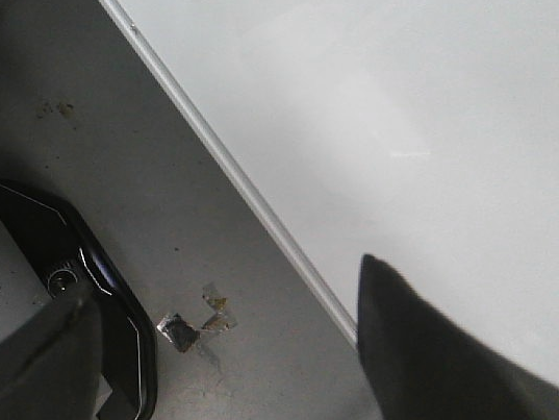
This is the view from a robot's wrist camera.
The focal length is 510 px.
distance from camera to the whiteboard @ 367,82:
30.1 cm
the whiteboard @ 367,82 left-right relation to gripper:
right
EE vertical move in image to aim at the whiteboard @ 367,82:
up
